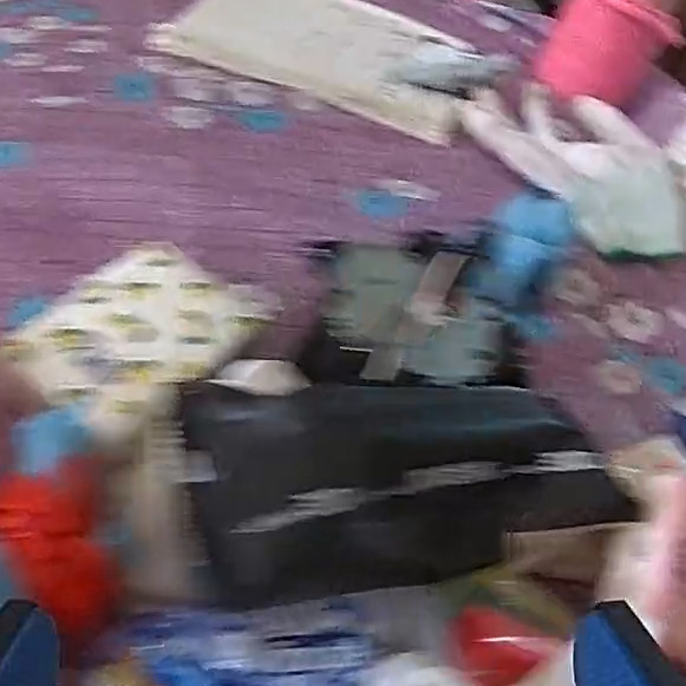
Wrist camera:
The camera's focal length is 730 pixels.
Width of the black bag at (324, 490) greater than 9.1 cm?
no

